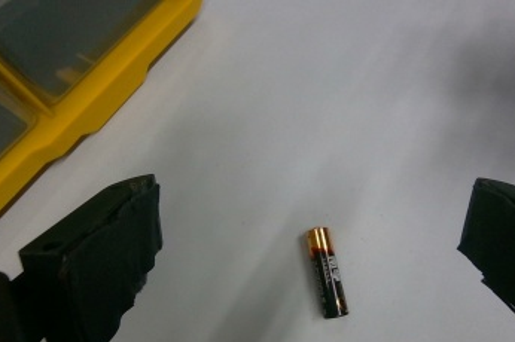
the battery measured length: 0.048 m
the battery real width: 0.013 m
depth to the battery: 0.174 m
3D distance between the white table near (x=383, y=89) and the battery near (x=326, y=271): 0.143 m
